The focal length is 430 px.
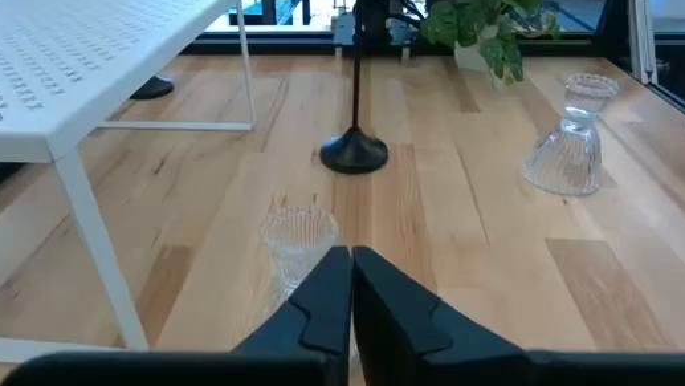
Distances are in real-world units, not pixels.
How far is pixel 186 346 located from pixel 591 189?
14.57 inches

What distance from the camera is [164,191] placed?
0.400 metres

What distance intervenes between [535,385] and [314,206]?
0.347 meters

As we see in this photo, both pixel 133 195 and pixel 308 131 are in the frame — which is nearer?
pixel 133 195

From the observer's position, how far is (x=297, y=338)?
61 millimetres

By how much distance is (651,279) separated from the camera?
0.320 meters

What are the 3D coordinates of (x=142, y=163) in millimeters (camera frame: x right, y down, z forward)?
(-212, -31, 440)

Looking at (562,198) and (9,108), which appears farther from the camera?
(562,198)

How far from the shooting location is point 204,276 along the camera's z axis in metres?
0.313

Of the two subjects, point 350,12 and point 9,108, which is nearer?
point 9,108

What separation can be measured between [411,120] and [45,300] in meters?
0.413

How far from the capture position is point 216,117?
53.2 cm

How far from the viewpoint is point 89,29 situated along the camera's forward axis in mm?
274

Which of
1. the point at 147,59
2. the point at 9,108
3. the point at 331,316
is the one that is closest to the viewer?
the point at 331,316

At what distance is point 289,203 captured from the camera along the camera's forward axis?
1.272 ft

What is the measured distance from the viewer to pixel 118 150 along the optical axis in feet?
1.520

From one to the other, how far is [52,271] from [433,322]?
1.123 feet

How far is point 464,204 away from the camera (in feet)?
1.279

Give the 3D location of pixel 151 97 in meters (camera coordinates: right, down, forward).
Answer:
(-0.268, -0.134, 0.583)

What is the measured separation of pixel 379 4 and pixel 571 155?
415 millimetres

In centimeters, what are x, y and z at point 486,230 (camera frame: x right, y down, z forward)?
(11.8, 3.1, 36.3)

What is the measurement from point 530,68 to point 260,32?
1.539 feet

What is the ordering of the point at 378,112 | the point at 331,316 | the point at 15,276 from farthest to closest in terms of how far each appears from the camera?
the point at 378,112 → the point at 15,276 → the point at 331,316
